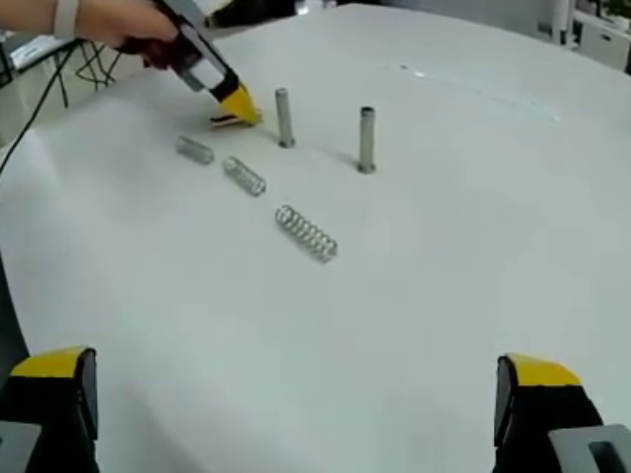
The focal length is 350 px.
In three-dimensional space, how far apart are pixel (x=516, y=269) and pixel (x=186, y=259)? Use cm. about 23.3 cm
From the camera's viewpoint, is pixel (x=554, y=134) closer in than pixel (x=132, y=22)? Reply YES or NO. NO
Find the depth of pixel (x=485, y=341). Use cm. about 18.2 cm
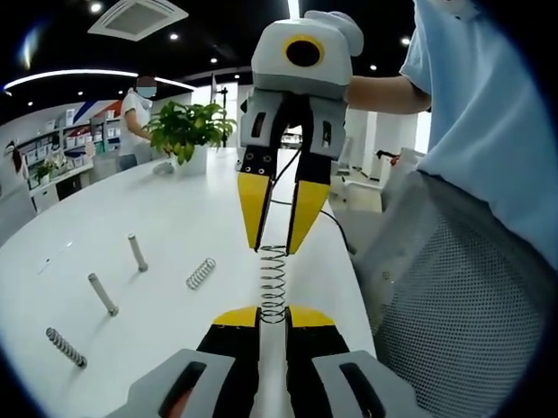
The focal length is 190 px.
In three-dimensional space, how far apart are pixel (x=324, y=280) and pixel (x=321, y=196)? Use cm. about 15.8 cm
From the camera's viewpoint, is pixel (x=125, y=161) closer in than pixel (x=257, y=78)? Reply YES or NO. NO
Find the depth of pixel (x=233, y=162). Use cm. about 102.9 cm
